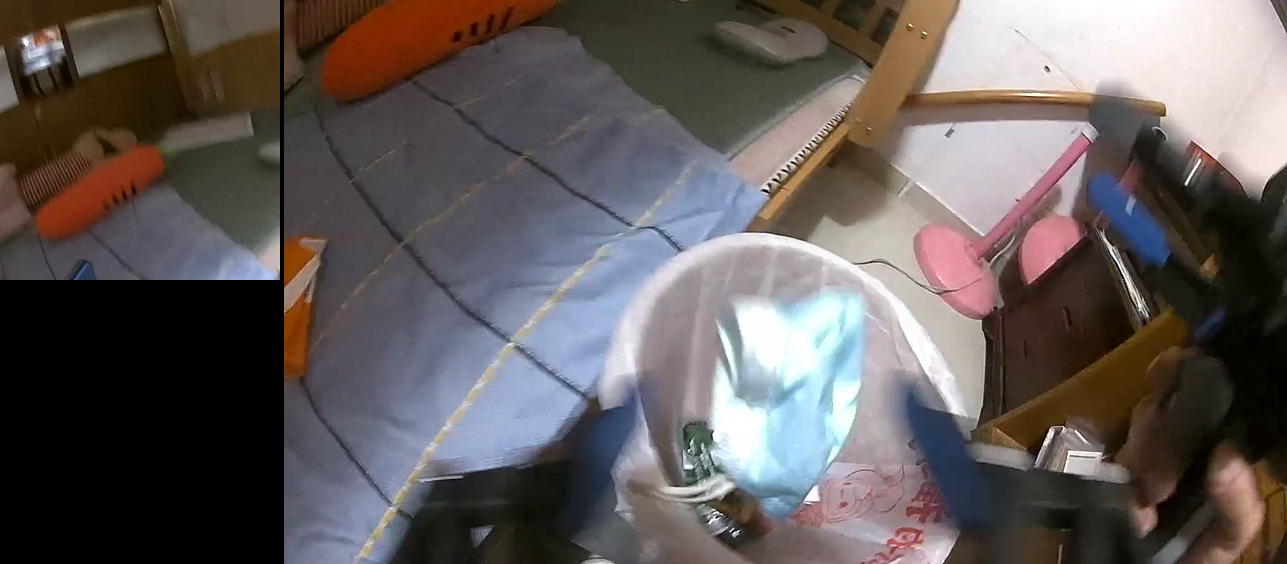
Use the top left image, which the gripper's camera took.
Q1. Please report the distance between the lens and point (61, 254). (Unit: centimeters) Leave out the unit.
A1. 69.2

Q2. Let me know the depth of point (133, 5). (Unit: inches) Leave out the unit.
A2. 67.7

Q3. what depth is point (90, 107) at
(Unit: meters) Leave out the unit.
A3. 1.716

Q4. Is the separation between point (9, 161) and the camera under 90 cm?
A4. no

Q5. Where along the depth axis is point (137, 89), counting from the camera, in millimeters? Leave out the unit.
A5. 1849

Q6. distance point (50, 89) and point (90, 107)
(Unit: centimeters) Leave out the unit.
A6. 33.7

